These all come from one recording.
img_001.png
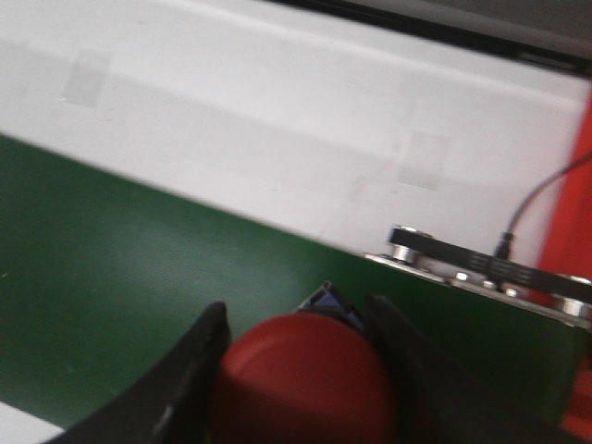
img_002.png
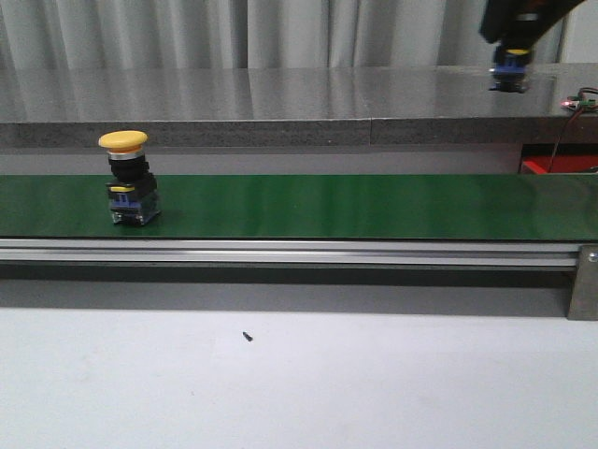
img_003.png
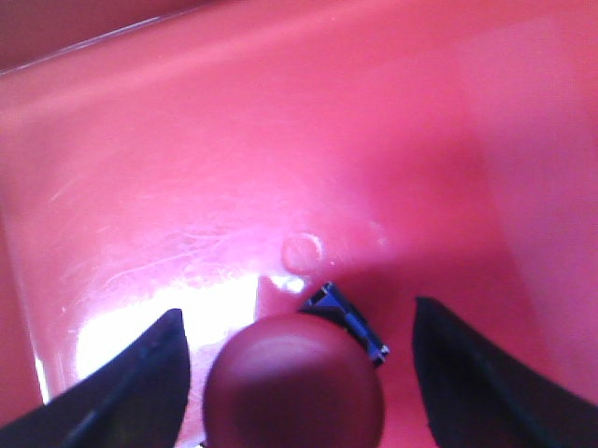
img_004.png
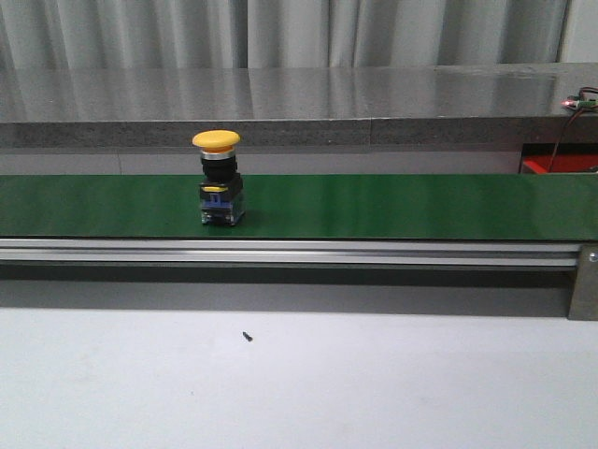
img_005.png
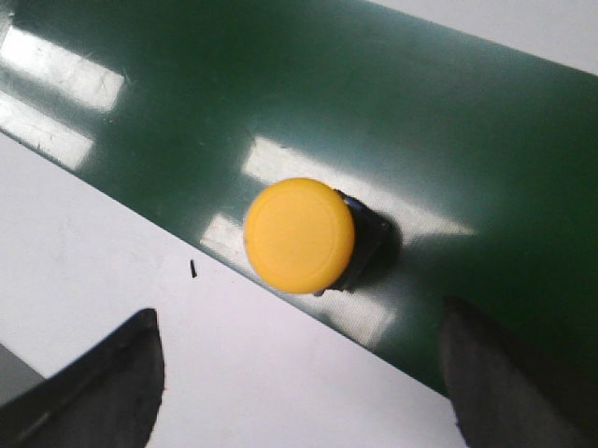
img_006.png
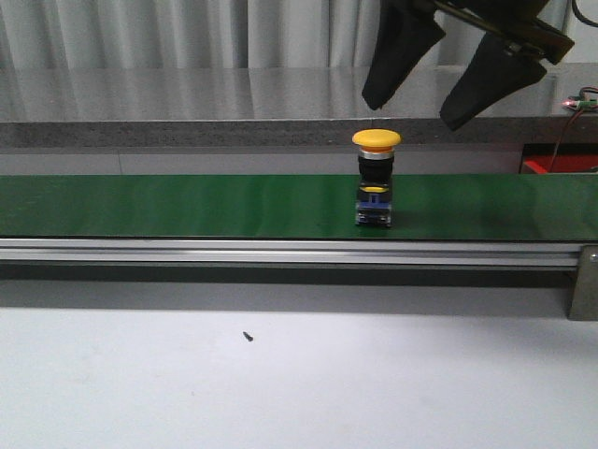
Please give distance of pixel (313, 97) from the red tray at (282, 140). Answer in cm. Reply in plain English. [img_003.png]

2.1 cm or so.

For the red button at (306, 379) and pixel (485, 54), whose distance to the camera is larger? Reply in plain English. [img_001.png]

pixel (485, 54)

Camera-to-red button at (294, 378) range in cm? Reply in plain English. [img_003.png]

The red button at (294, 378) sits about 9.2 cm away.

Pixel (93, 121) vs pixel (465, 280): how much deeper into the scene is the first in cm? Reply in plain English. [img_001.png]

That's about 11.2 cm.

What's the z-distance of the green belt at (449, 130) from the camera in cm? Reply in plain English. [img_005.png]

20.7 cm or so.

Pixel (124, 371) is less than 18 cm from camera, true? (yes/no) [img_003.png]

yes

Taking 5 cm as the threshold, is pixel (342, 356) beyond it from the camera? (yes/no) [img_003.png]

yes

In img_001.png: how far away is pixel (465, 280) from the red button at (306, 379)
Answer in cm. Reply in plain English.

I get 19.4 cm.

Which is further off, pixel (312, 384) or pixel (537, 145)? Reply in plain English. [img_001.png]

The more distant is pixel (537, 145).

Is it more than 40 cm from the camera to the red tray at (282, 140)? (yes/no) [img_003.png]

no

